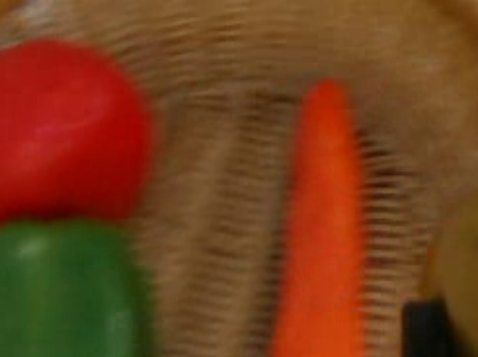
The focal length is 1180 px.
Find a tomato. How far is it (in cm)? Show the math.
Location: (38, 127)
Edge pixels: (29, 41), (48, 218)
Size in the image = √((48 − 29)² + (218 − 41)²) = 178 px
Physical size ≈ 6.0 cm
Depth = focal length × physical size / size in the image = 1180 × 6.0 / 178 = 39.8 cm
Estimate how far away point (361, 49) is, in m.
0.458
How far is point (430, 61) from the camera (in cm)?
44.4
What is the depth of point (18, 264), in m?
0.383
